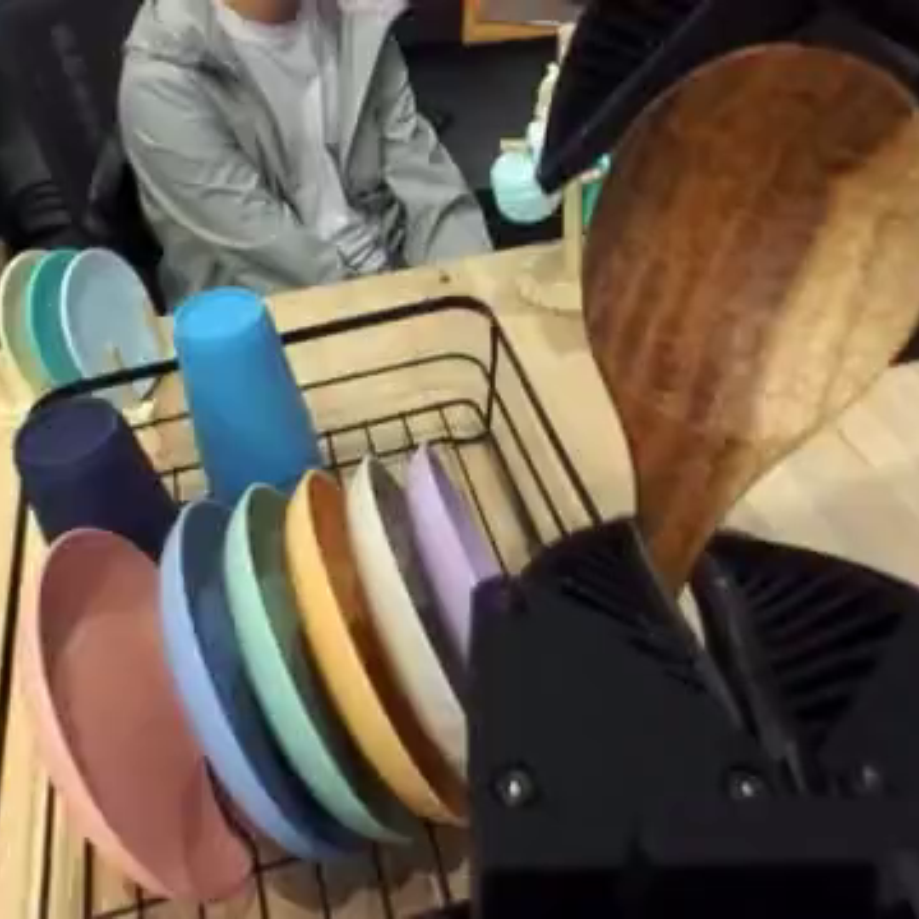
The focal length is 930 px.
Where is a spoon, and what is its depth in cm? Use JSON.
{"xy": [754, 256], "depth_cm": 17.3}
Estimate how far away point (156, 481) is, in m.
0.49
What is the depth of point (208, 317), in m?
0.52
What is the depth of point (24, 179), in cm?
204.7
